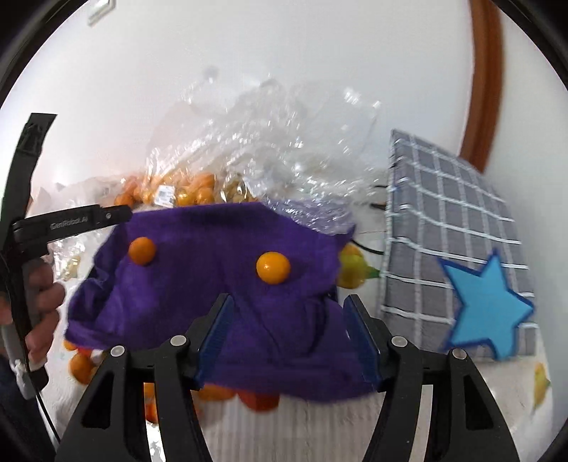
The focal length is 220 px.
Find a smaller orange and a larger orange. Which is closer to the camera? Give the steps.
Smaller orange: at (273, 268), depth ≈ 21.6 cm
Larger orange: at (142, 251), depth ≈ 24.6 cm
Compare the depths: 21.6 < 24.6
Closer: smaller orange
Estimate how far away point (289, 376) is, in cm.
13.8
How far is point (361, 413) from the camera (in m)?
0.136
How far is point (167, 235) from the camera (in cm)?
29.2
